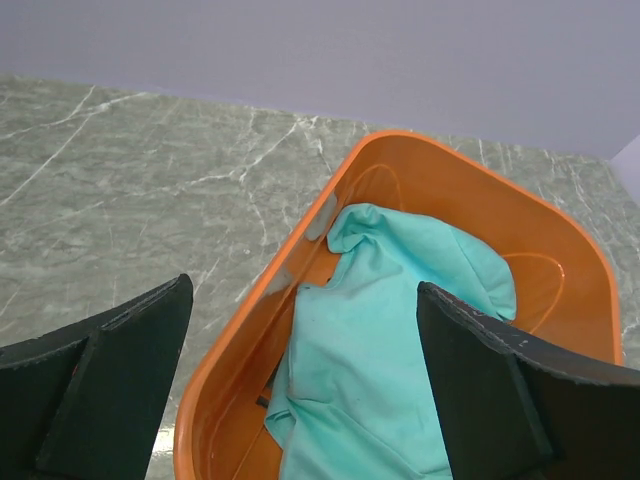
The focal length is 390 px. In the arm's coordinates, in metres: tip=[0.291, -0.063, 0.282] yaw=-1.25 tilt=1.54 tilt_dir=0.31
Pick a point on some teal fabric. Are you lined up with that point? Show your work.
Teal fabric: pixel (352, 415)
Spot straight below the gripper: (234, 427)
Offset right in the picture ≈ 0.092 m
Offset up in the picture ≈ 0.006 m
Picture right, in the arm's axes = (cos(yaw), sin(yaw)) = (cos(-1.25), sin(-1.25)) = (0.315, -0.949)
Picture up, in the arm's axes = (-sin(yaw), cos(yaw)) = (0.949, 0.315)
Move = offset right × picture right + offset up × picture up = 0.092 × (0.315, -0.949) + 0.006 × (0.949, 0.315) = (0.035, -0.085) m
Goal = tip + move = (0.291, -0.063) + (0.035, -0.085) = (0.326, -0.148) m
Length of the move = √(0.035² + (-0.085)²) = 0.092 m
Lined up (within 0.02 m)? 0.092 ≥ 0.02, so no
